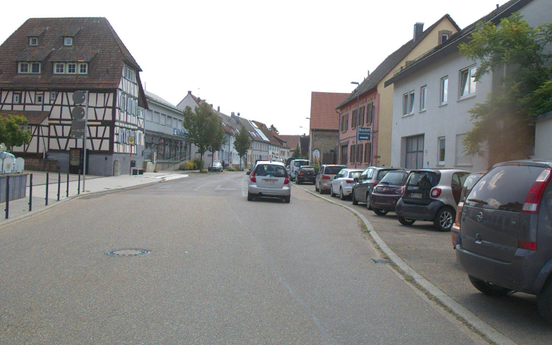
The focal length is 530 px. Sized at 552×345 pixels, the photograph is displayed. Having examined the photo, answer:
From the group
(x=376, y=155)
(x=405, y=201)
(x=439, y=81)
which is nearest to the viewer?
(x=405, y=201)

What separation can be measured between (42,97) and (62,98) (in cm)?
185

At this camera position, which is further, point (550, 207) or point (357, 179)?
point (357, 179)

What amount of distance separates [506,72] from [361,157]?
24350mm

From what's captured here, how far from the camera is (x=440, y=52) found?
2649 cm

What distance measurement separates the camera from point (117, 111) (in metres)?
41.7

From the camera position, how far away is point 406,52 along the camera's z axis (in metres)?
43.6

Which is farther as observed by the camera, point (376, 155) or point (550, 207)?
point (376, 155)

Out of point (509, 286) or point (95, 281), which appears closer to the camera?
point (509, 286)

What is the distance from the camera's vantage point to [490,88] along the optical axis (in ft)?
72.7

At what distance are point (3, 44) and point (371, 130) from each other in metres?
31.7

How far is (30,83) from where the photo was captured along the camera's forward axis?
4251cm

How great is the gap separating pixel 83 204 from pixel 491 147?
14.3 meters

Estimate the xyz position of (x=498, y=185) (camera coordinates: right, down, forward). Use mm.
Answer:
(2493, 142, 6039)

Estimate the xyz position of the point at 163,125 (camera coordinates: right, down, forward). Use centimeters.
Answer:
(-1476, -584, 7003)

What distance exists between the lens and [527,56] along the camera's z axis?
765 inches

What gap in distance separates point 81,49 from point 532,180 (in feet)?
144

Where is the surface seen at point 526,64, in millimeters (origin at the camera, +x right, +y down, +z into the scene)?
(9195, -3782, 19740)

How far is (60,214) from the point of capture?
49.0 ft

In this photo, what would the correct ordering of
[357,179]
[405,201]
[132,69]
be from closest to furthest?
[405,201], [357,179], [132,69]

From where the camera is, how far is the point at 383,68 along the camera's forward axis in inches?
1955

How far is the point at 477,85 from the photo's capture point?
2336cm

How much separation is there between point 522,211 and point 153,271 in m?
4.82
